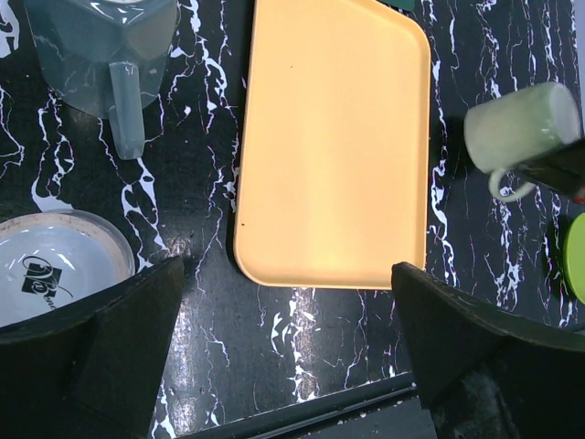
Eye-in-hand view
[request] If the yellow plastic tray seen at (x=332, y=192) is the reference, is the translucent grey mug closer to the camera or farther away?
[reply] closer
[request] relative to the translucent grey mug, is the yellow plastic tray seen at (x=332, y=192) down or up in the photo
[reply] down
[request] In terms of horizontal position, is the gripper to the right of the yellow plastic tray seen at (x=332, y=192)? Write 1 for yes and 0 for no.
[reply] 0
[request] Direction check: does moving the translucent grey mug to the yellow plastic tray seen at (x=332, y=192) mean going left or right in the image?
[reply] right
